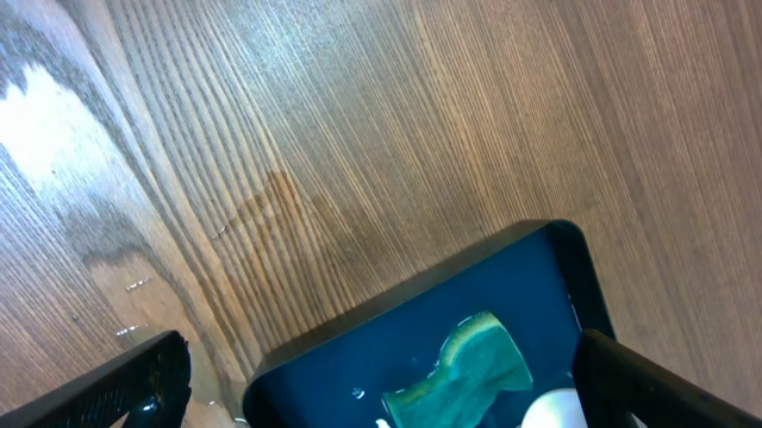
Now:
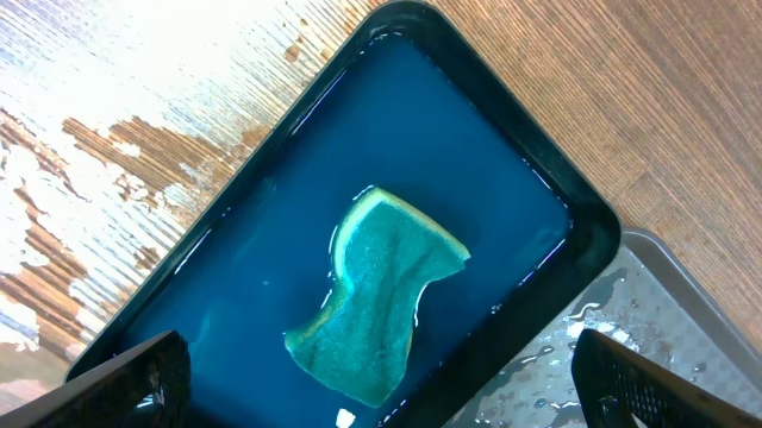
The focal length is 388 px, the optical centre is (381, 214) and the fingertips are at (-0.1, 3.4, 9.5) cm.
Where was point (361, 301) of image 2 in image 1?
[461, 389]
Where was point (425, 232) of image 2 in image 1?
[518, 356]
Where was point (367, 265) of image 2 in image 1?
[476, 366]
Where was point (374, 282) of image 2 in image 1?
[476, 379]
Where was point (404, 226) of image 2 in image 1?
[507, 347]
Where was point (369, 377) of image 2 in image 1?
out of view
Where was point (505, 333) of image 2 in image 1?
out of view
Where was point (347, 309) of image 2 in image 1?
[443, 390]
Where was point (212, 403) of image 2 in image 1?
[291, 420]
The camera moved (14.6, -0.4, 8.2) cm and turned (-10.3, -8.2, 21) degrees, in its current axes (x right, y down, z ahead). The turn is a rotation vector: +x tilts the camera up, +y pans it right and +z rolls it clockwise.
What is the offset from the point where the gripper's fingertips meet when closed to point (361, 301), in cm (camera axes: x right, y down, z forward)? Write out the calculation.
In image 1: (461, 389)
Lens distortion: small
With the camera's turn undone = (461, 389) rotated by (10.3, 8.2, -21) degrees = (559, 269)
Shift in x = 559 - 361 = 198 px
Pixels from centre = 559 - 381 = 178 px
Depth = (focal length × move right - pixels from centre × move ahead) / shift = (388 × 14.6 - 178 × 8.2) / 198 = (5664.8 - 1459.6) / 198 = 4205.2 / 198 = 21.2 cm
Right of the camera = (x - centre x) × depth / focal length = (361 - 381) × 21.2 / 388 = -1.1 cm
Down from the camera = (y - centre y) × depth / focal length = (301 - 214) × 21.2 / 388 = 4.8 cm
From the fingertips = (right, down, depth) - fingertips = (-1.1, 4.8, 21.2) - (-0.1, 3.4, 9.5) = (-1.0, 1.4, 11.7) cm
Between the fingers? no
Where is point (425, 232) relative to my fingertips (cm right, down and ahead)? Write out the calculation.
In image 1: (518, 356)
Lens distortion: small
With the camera's turn undone = (518, 356) rotated by (10.3, 8.2, -21) degrees = (608, 220)
Shift in x = 608 - 425 = 183 px
Pixels from centre = 608 - 381 = 227 px
Depth = (focal length × move right - pixels from centre × move ahead) / shift = (388 × 14.6 - 227 × 8.2) / 183 = (5664.8 - 1861.4) / 183 = 3803.4 / 183 = 20.8 cm
Right of the camera = (x - centre x) × depth / focal length = (425 - 381) × 20.8 / 388 = 2.4 cm
Down from the camera = (y - centre y) × depth / focal length = (232 - 214) × 20.8 / 388 = 1.0 cm
From the fingertips = (right, down, depth) - fingertips = (2.4, 1.0, 20.8) - (-0.1, 3.4, 9.5) = (2.5, -2.4, 11.3) cm
Between the fingers? no
